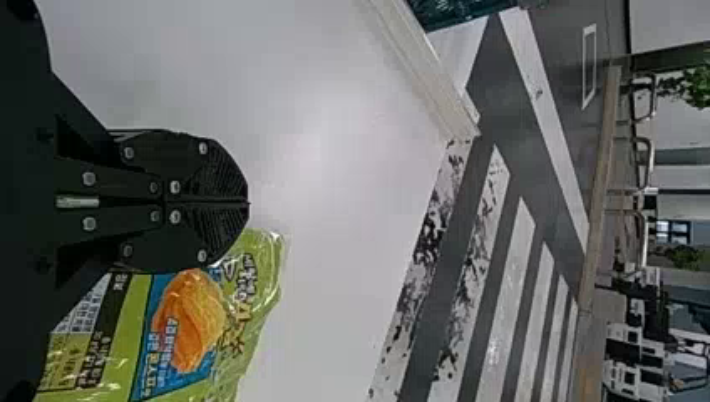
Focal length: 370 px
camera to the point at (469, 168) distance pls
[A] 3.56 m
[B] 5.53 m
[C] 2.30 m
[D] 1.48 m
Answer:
C
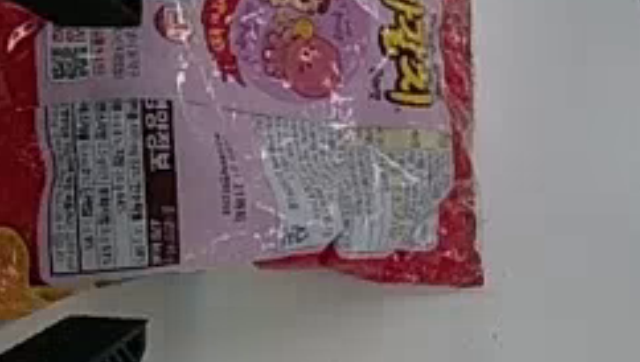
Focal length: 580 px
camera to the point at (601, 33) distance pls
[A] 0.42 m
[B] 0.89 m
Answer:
A
